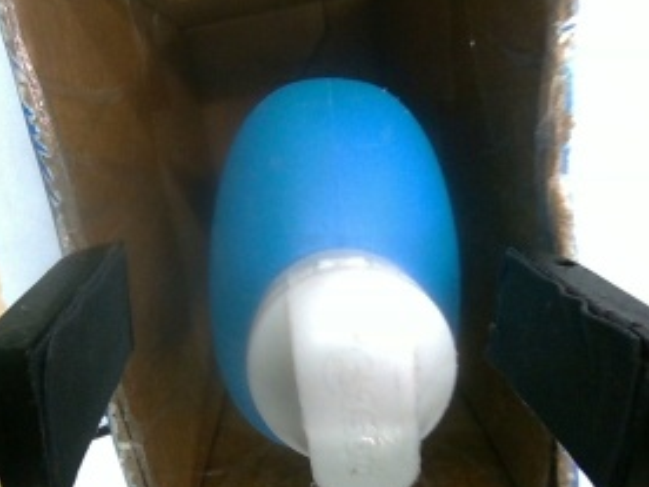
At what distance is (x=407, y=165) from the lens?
0.346 feet

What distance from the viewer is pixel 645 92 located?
10.61 inches

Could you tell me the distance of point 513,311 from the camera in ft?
0.296

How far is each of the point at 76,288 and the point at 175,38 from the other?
165mm

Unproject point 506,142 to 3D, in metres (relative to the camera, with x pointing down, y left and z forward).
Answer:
(-0.022, -0.040, 0.119)

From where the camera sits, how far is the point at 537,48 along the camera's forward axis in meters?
0.102

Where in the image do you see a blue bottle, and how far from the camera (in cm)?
(337, 203), 9.5 cm

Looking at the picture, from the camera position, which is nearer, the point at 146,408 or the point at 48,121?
the point at 48,121

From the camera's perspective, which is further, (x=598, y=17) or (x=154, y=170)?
(x=598, y=17)

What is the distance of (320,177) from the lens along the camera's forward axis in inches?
3.53

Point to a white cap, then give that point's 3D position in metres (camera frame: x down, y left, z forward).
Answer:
(349, 389), at (0.020, -0.003, 0.071)

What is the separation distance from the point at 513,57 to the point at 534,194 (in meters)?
0.029

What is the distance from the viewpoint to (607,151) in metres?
0.275

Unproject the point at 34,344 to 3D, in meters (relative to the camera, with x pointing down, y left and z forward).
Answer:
(0.012, 0.036, 0.058)

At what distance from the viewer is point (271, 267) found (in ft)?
0.295

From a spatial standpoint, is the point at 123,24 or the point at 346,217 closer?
the point at 346,217

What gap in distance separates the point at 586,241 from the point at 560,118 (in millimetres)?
206

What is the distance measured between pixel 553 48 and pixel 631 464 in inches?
2.73

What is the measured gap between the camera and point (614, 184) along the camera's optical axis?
0.279 meters
